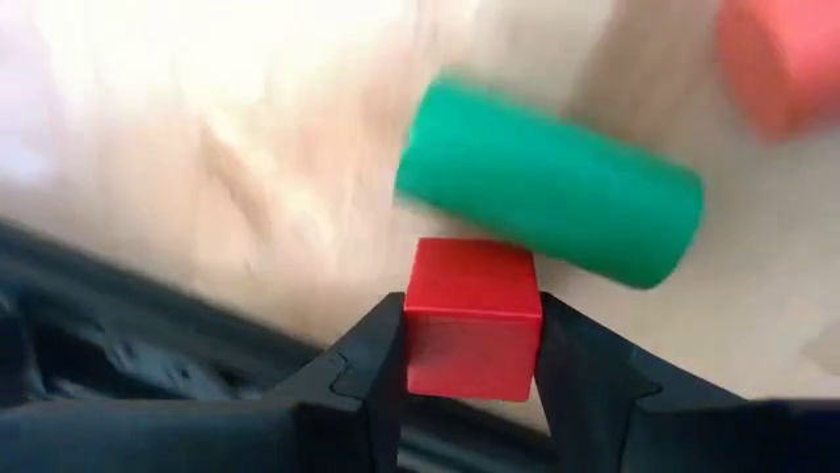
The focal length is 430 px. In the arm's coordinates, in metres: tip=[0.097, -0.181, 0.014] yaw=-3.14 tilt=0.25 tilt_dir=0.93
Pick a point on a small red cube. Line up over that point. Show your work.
Small red cube: pixel (474, 334)
Where the gripper would land: (462, 314)
Offset right in the picture ~ 0.004 m
Offset up in the picture ~ 0.009 m (measured parallel to the ground, though from here the point appears below the landing spot)
Picture right, in the arm's axes = (cos(yaw), sin(yaw)) = (cos(-3.14), sin(-3.14)) = (-1.000, -0.002)
Picture up, in the arm's axes = (-sin(yaw), cos(yaw)) = (0.002, -1.000)
Move = offset right * picture right + offset up * picture up = 0.004 * (-1.000, -0.002) + 0.009 * (0.002, -1.000) = (-0.004, -0.009) m
Target = tip + move = (0.097, -0.181) + (-0.004, -0.009) = (0.093, -0.190) m
Length of the move = sqrt((-0.004)**2 + (-0.009)**2) = 0.010 m
Lined up before moving (within 0.02 m)? 0.010 < 0.02, so yes
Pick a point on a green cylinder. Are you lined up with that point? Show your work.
Green cylinder: pixel (551, 197)
Where the gripper would land: (462, 314)
Offset right in the picture ~ 0.017 m
Offset up in the picture ~ 0.037 m
Picture right, in the arm's axes = (cos(yaw), sin(yaw)) = (cos(-3.14), sin(-3.14)) = (-1.000, -0.002)
Picture up, in the arm's axes = (-sin(yaw), cos(yaw)) = (0.002, -1.000)
Move = offset right * picture right + offset up * picture up = 0.017 * (-1.000, -0.002) + 0.037 * (0.002, -1.000) = (-0.017, -0.037) m
Target = tip + move = (0.097, -0.181) + (-0.017, -0.037) = (0.080, -0.218) m
Length of the move = sqrt((-0.017)**2 + (-0.037)**2) = 0.041 m
Lined up (within 0.02 m)? 0.041 >= 0.02, so no
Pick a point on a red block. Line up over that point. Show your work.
Red block: pixel (781, 59)
Where the gripper would land: (462, 314)
Offset right in the picture ~ 0.053 m
Offset up in the picture ~ 0.062 m
Picture right, in the arm's axes = (cos(yaw), sin(yaw)) = (cos(-3.14), sin(-3.14)) = (-1.000, -0.002)
Picture up, in the arm's axes = (-sin(yaw), cos(yaw)) = (0.002, -1.000)
Move = offset right * picture right + offset up * picture up = 0.053 * (-1.000, -0.002) + 0.062 * (0.002, -1.000) = (-0.053, -0.062) m
Target = tip + move = (0.097, -0.181) + (-0.053, -0.062) = (0.044, -0.243) m
Length of the move = sqrt((-0.053)**2 + (-0.062)**2) = 0.082 m
Lined up before moving (within 0.02 m)? 0.082 >= 0.02, so no
